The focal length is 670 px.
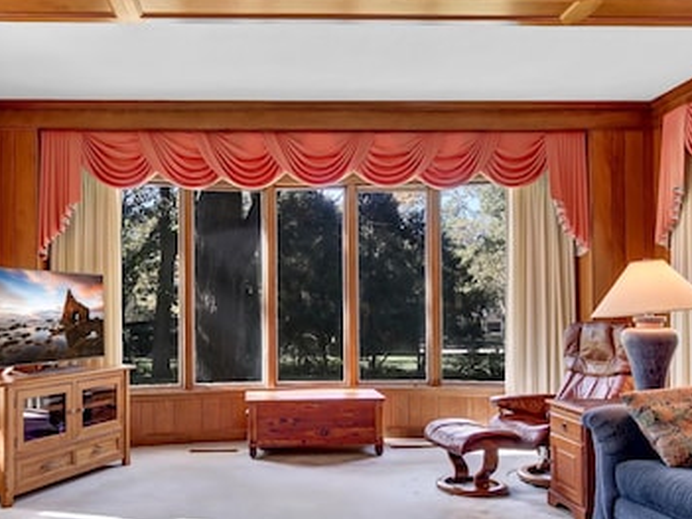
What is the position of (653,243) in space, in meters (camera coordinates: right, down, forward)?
(2.42, -0.10, 5.66)

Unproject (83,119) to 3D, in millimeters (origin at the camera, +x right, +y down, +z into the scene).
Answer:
(-2055, -1088, 5220)

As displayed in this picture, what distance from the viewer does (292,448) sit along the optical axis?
18.0ft

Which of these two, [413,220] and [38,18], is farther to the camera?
[413,220]

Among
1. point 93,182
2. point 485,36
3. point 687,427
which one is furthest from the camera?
point 93,182

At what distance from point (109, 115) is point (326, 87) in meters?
1.71

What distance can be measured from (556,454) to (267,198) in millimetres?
3286

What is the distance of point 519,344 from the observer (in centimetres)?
576

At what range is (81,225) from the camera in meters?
5.39

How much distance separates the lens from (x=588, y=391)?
4.62 meters

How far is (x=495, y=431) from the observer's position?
4224mm

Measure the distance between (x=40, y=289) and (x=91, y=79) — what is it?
1514mm

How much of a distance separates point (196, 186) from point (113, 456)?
220 centimetres

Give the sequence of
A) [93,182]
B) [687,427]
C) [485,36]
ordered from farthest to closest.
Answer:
[93,182] → [485,36] → [687,427]

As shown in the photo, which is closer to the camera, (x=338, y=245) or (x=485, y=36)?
(x=485, y=36)

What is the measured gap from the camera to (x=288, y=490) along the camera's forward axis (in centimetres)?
425

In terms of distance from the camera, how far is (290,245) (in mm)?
6116

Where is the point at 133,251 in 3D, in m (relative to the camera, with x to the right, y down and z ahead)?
(-1.87, -0.07, 5.79)

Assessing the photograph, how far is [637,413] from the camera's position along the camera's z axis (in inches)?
130

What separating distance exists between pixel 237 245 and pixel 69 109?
1779 mm

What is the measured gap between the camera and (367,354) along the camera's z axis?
6138mm

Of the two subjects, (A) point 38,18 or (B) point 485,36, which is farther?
(B) point 485,36

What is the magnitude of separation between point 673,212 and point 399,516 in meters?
3.15
